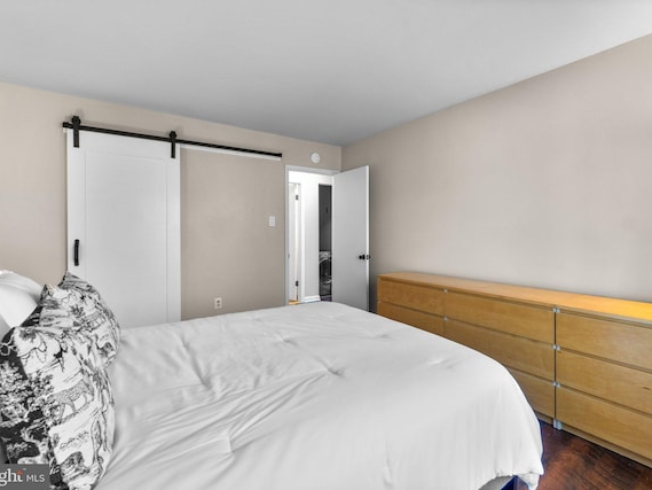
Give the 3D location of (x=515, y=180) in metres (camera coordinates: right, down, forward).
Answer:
(1.58, -0.54, 2.70)

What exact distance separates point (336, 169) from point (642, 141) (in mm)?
3270

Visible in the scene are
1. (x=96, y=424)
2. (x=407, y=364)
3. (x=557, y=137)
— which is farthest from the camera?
(x=557, y=137)

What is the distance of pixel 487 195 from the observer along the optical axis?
9.53 ft

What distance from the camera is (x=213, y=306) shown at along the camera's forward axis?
12.5 ft

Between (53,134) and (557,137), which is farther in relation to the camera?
(53,134)

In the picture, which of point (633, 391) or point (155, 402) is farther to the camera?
point (633, 391)

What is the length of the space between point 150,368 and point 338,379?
2.55 ft

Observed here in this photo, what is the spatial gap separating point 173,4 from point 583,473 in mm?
3307

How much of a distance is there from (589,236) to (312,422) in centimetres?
236

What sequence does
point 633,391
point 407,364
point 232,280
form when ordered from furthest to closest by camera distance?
point 232,280 > point 633,391 > point 407,364

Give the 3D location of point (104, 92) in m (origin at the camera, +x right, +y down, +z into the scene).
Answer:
(-1.94, -1.34, 2.97)

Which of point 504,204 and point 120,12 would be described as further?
point 504,204

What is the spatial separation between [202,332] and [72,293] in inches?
25.3

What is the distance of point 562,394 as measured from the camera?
1967mm

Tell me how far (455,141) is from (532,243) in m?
1.22

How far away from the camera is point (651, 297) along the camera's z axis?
6.48ft

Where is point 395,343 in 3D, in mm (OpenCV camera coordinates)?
(341, 478, 1586)

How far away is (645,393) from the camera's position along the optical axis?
5.38 ft

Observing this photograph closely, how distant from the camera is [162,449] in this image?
871mm

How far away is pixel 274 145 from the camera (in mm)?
4150

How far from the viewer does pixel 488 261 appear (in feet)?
9.46

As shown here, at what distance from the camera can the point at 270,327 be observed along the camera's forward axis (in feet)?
6.23
